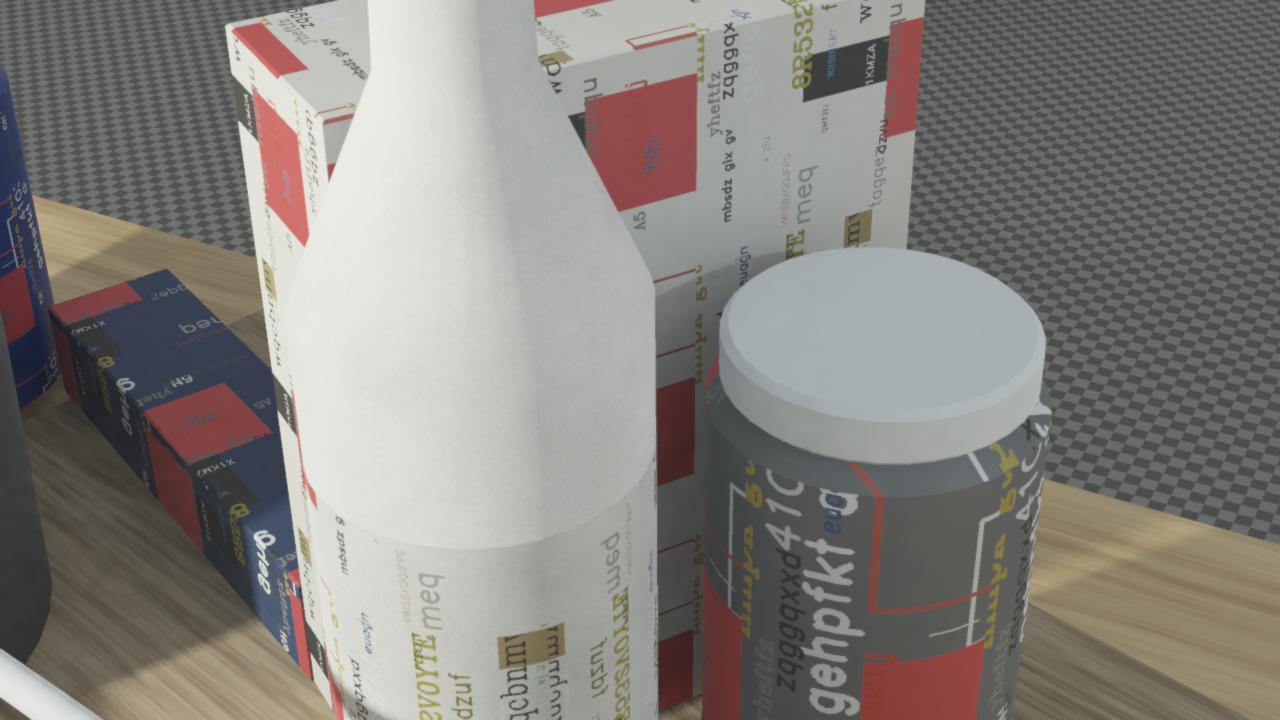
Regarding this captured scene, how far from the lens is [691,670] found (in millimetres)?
556

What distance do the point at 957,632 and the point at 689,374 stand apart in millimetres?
98

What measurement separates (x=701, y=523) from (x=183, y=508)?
0.19m

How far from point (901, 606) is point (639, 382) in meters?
0.10

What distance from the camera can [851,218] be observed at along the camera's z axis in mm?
502

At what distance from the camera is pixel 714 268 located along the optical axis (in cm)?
48.7

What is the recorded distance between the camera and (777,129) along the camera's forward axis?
1.559 ft

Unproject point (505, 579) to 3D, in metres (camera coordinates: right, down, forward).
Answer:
(-0.027, 0.044, 0.388)

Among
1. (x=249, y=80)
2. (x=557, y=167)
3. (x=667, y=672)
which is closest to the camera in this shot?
(x=557, y=167)

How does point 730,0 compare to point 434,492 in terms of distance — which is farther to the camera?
point 730,0

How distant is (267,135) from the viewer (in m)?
0.45

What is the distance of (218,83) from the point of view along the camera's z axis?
263.0 centimetres

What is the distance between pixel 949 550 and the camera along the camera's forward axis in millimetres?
440

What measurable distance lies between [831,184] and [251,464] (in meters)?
0.22

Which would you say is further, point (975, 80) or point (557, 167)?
point (975, 80)

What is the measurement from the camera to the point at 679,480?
1.695ft

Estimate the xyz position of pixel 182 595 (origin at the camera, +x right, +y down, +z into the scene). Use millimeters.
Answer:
(-144, 74, 605)

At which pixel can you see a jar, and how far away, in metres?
(871, 491), 0.429 metres
